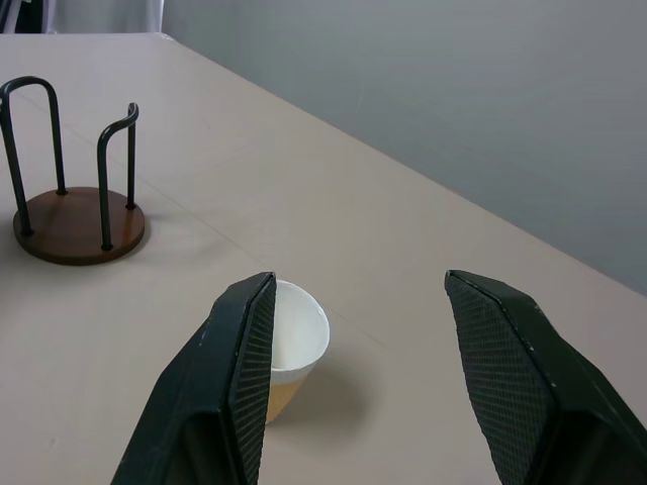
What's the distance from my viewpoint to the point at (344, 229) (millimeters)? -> about 487 millimetres
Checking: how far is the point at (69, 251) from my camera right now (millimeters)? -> about 329 millimetres
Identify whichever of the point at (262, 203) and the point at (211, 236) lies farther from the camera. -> the point at (262, 203)
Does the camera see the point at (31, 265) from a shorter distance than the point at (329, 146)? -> yes
